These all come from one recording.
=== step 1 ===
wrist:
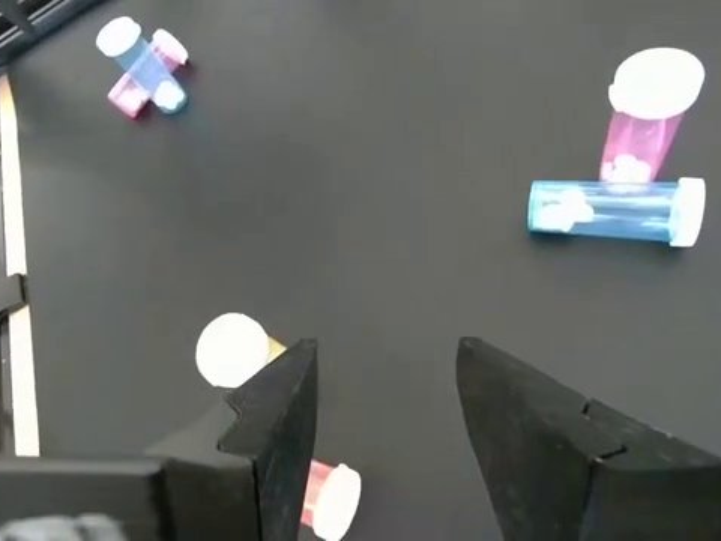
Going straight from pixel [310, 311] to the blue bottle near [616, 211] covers 5.6 inches.
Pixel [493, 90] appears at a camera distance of 10.5 inches.
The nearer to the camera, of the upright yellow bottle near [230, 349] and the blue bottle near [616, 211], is the upright yellow bottle.
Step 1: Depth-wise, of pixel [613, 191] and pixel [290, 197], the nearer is pixel [613, 191].
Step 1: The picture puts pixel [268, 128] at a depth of 12.0 inches.
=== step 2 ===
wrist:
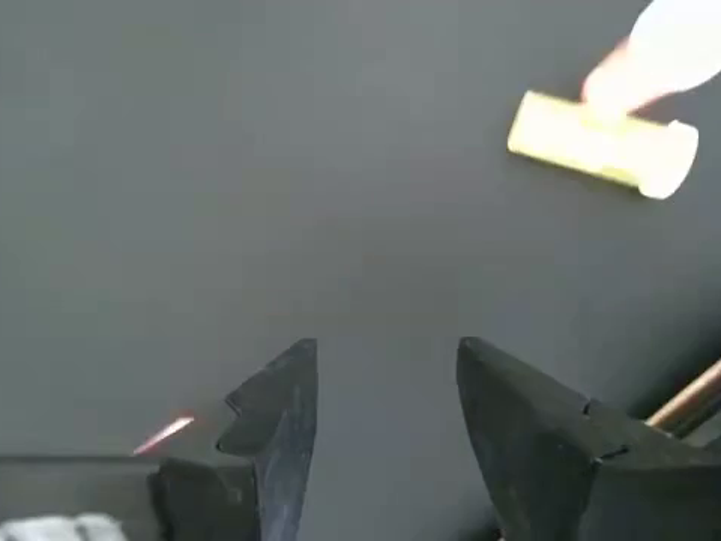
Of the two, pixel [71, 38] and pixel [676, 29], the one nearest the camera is pixel [676, 29].
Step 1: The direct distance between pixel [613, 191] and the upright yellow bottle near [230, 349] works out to 6.5 inches.
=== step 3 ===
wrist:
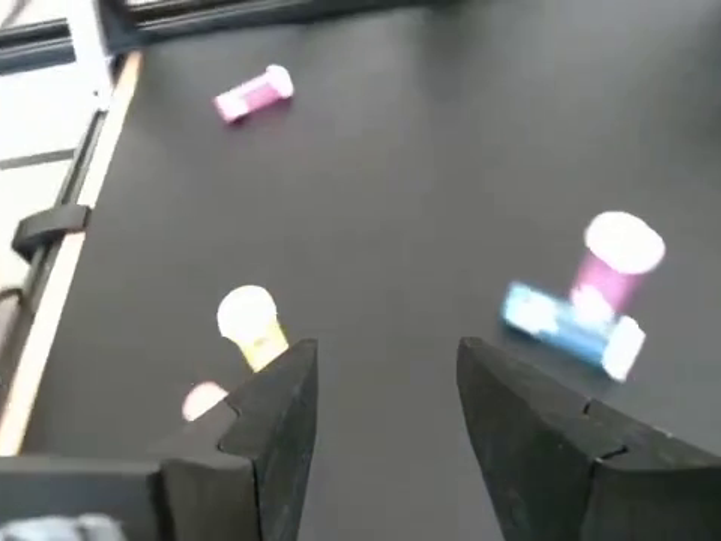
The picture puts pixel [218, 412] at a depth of 2.7 inches.
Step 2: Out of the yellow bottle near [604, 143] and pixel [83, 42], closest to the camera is the yellow bottle near [604, 143].
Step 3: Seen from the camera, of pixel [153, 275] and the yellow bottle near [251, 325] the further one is pixel [153, 275].
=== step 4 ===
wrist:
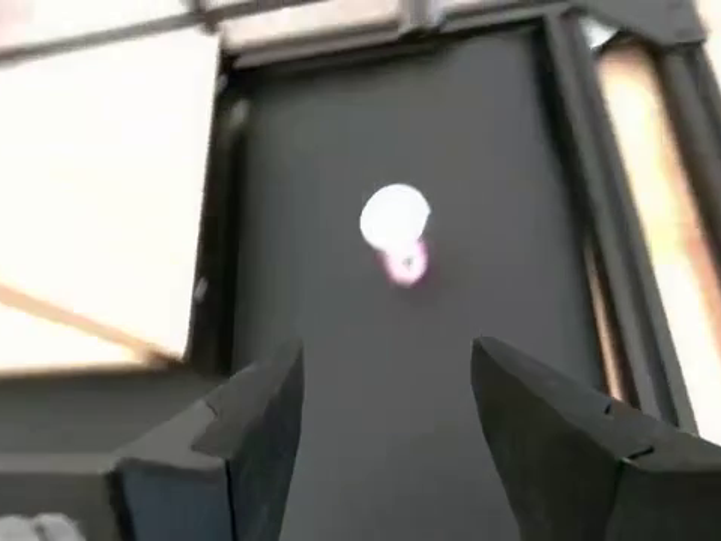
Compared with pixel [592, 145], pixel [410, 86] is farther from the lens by 1.8 inches.
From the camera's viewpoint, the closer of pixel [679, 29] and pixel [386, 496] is pixel [386, 496].
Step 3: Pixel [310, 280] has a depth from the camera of 12.1 inches.
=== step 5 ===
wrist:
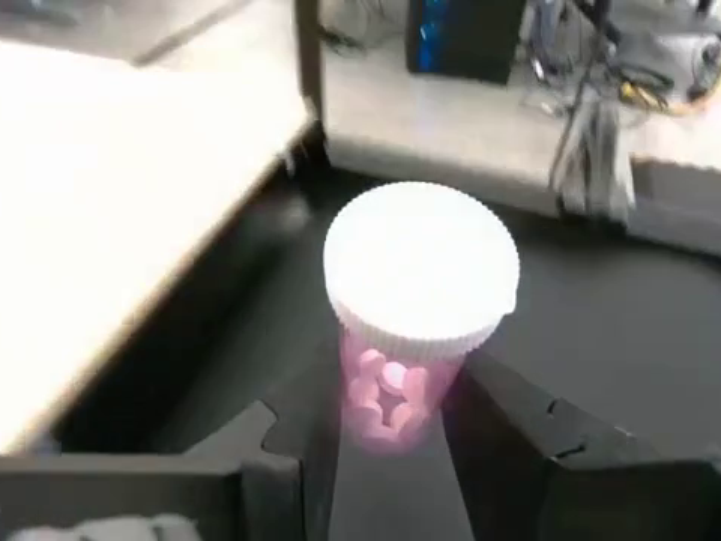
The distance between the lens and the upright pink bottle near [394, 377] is 2.9 inches.
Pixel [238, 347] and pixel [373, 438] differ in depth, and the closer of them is pixel [373, 438].
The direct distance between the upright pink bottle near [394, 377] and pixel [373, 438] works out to 1.3 inches.
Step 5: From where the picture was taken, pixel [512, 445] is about 2.7 inches away.
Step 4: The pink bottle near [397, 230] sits 8.3 inches from the camera.
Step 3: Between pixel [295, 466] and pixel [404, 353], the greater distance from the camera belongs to pixel [404, 353].
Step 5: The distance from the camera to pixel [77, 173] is 6.8 inches.
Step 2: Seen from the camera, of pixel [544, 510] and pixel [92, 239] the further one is pixel [92, 239].
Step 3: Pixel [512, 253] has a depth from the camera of 12.0 inches.
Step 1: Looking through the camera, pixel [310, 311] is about 9.5 inches away.
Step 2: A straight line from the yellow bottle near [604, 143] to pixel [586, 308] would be 2.7 inches long.
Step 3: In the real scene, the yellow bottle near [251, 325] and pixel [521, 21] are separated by 16.4 inches, point to point.
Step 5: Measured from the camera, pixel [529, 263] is 7.9 inches away.
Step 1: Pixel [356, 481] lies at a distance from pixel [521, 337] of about 3.6 inches.
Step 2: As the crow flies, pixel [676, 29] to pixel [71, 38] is 9.9 inches.
